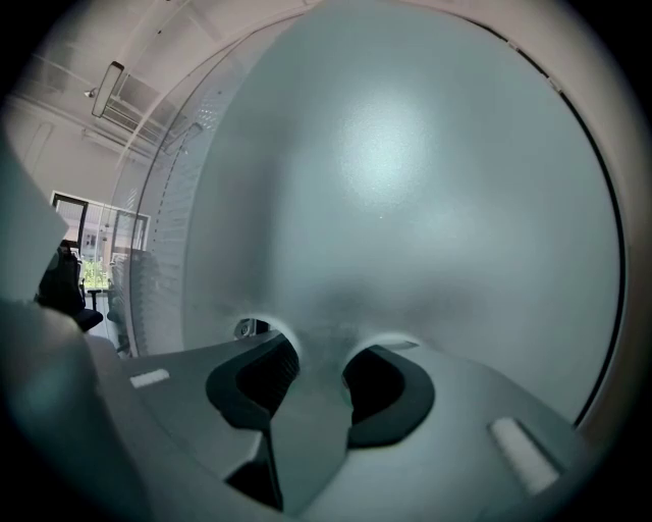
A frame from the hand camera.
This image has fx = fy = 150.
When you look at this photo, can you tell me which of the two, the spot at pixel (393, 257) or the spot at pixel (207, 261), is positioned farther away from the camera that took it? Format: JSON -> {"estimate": "spot at pixel (207, 261)"}
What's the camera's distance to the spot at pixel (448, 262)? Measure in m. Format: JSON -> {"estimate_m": 0.100}
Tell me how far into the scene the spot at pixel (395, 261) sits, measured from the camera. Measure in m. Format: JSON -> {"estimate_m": 0.105}
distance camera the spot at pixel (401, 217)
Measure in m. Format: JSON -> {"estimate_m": 0.106}
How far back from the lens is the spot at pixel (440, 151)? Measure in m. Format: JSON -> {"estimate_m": 0.102}
